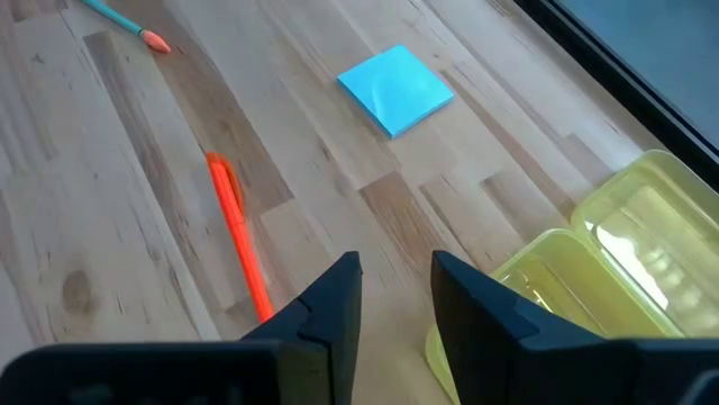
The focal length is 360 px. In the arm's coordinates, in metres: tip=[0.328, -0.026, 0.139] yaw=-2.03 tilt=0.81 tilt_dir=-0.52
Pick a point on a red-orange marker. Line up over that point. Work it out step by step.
Red-orange marker: pixel (220, 168)
Where the gripper would land: (369, 328)
Error right in the picture: about -0.113 m
Error up in the picture: about 0.111 m
Picture right, in the arm's axes = (cos(yaw), sin(yaw)) = (cos(-2.03), sin(-2.03)) = (-0.443, -0.896)
Picture up, in the arm's axes = (-sin(yaw), cos(yaw)) = (0.896, -0.443)
Move = error right * picture right + error up * picture up = -0.113 * (-0.443, -0.896) + 0.111 * (0.896, -0.443) = (0.150, 0.052) m
New position = tip + move = (0.328, -0.026) + (0.150, 0.052) = (0.478, 0.026) m
Length of the move = sqrt(0.150^2 + 0.052^2) = 0.159 m
Lined up already (within 0.02 m)? 0.159 >= 0.02, so no
